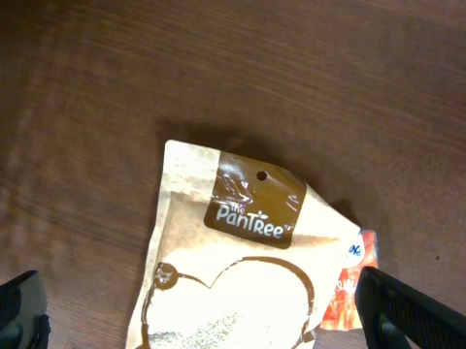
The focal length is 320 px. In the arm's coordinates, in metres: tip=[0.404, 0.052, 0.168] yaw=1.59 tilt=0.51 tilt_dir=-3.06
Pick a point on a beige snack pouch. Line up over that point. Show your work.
Beige snack pouch: pixel (250, 240)
Where the gripper would land: (208, 228)
Error right in the picture ≈ 0.033 m
Error up in the picture ≈ -0.009 m
Picture right, in the arm's axes = (cos(yaw), sin(yaw)) = (cos(1.59), sin(1.59)) = (-0.019, 1.000)
Picture up, in the arm's axes = (-sin(yaw), cos(yaw)) = (-1.000, -0.019)
Move = error right × picture right + error up × picture up = 0.033 × (-0.019, 1.000) + (-0.009) × (-1.000, -0.019) = (0.008, 0.033) m
Goal = tip + move = (0.404, 0.052) + (0.008, 0.033) = (0.412, 0.085) m
Distance to move = √(0.008² + 0.033²) = 0.034 m
Already lined up (within 0.02 m)? 0.034 ≥ 0.02, so no
